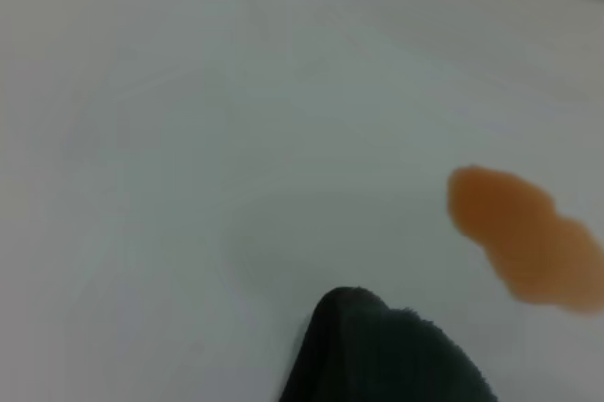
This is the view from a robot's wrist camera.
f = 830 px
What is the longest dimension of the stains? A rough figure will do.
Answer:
6 centimetres
